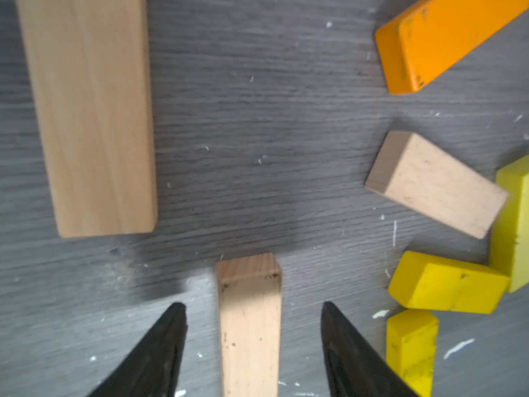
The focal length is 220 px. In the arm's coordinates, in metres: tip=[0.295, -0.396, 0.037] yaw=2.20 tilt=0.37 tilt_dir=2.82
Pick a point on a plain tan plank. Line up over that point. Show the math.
Plain tan plank: pixel (86, 43)
Where the gripper would land: (246, 314)
Offset right in the image ≈ -0.045 m
Offset up in the image ≈ 0.095 m
Image right, in the arm's axes = (cos(yaw), sin(yaw)) = (cos(2.20), sin(2.20)) = (-0.589, 0.808)
Image up, in the arm's axes = (-sin(yaw), cos(yaw)) = (-0.808, -0.589)
Move = offset right × image right + offset up × image up = -0.045 × (-0.589, 0.808) + 0.095 × (-0.808, -0.589) = (-0.050, -0.092) m
Target = tip + move = (0.295, -0.396) + (-0.050, -0.092) = (0.245, -0.488) m
Length of the move = √((-0.050)² + (-0.092)²) = 0.105 m
Lined up before the move (within 0.02 m)? 0.105 ≥ 0.02, so no
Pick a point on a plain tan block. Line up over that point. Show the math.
Plain tan block: pixel (249, 277)
Where the gripper would land: (246, 314)
Offset right in the image ≈ 0.001 m
Offset up in the image ≈ 0.017 m
Image right, in the arm's axes = (cos(yaw), sin(yaw)) = (cos(2.20), sin(2.20)) = (-0.589, 0.808)
Image up, in the arm's axes = (-sin(yaw), cos(yaw)) = (-0.808, -0.589)
Move = offset right × image right + offset up × image up = 0.001 × (-0.589, 0.808) + 0.017 × (-0.808, -0.589) = (-0.014, -0.009) m
Target = tip + move = (0.295, -0.396) + (-0.014, -0.009) = (0.281, -0.405) m
Length of the move = √((-0.014)² + (-0.009)²) = 0.017 m
Lined up before the move (within 0.02 m)? 0.017 < 0.02, so yes
